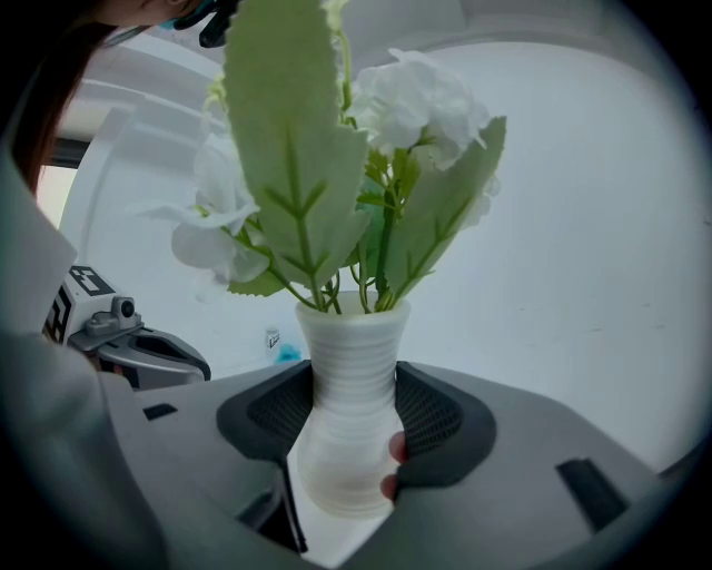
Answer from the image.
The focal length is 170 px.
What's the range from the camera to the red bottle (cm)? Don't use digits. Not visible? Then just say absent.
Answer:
absent
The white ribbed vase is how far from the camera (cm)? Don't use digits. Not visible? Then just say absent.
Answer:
Seven centimetres
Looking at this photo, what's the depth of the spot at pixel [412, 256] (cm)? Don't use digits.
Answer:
Seven centimetres
